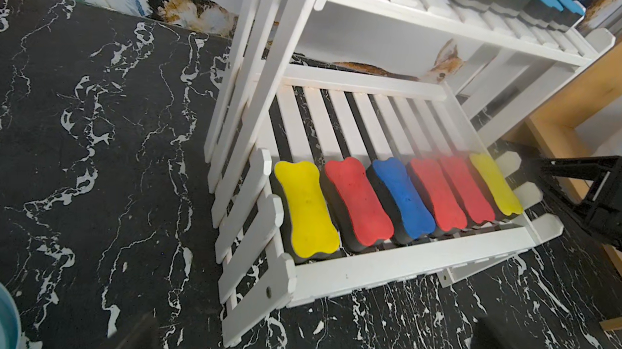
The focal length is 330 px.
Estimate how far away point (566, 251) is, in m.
0.591
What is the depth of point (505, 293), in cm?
47.5
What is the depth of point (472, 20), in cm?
21.4
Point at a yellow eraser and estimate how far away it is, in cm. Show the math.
Pixel: (316, 239)
Edge pixels: (297, 162), (318, 254)
Span in the image = sqrt((318 - 297)^2 + (254 - 162)^2) = 94 px
True span: about 6.9 cm
Distance from the camera = focal length * true span / span in the image = 330 * 6.9 / 94 = 24.2 cm
